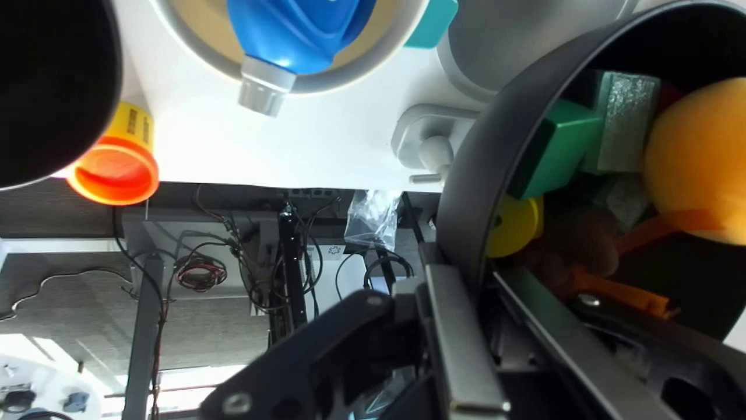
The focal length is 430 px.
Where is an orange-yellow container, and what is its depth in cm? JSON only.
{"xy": [117, 163], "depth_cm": 26.5}
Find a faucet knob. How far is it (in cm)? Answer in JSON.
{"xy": [436, 153], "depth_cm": 34.0}
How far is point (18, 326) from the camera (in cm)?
219.2
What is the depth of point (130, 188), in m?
0.277
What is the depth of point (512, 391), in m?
0.075
